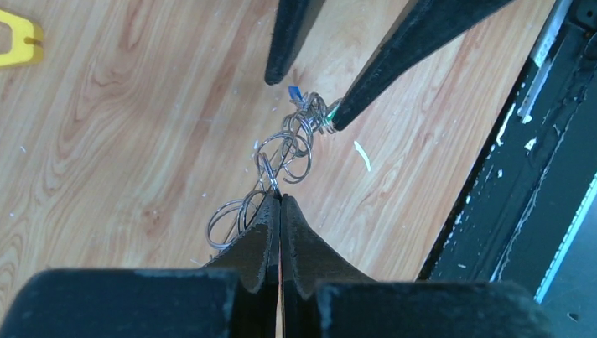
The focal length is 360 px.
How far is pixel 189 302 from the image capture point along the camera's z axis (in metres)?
0.032

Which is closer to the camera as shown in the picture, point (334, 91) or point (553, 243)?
point (334, 91)

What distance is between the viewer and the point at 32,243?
0.341 meters

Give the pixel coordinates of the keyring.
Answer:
(271, 174)

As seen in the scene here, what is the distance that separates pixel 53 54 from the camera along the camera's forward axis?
32.1 centimetres

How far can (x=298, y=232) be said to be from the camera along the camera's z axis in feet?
0.335

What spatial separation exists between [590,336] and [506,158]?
8.94 inches

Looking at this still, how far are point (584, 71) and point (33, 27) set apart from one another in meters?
0.534

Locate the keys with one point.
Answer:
[309,107]

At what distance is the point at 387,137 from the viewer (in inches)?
14.44

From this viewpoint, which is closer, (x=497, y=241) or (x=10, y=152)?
(x=10, y=152)

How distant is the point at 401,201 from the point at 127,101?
0.942 ft

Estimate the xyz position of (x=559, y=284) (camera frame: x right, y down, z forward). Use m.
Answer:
(0.284, 0.126, 0.405)

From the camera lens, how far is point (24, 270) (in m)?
0.343

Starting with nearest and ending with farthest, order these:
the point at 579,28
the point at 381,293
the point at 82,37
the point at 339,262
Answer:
the point at 381,293 < the point at 339,262 < the point at 82,37 < the point at 579,28

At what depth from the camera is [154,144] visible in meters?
0.342

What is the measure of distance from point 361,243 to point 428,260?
0.078 m

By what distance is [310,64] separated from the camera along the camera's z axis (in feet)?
1.146

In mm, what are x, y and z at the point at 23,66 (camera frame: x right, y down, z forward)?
(-255, -95, 320)
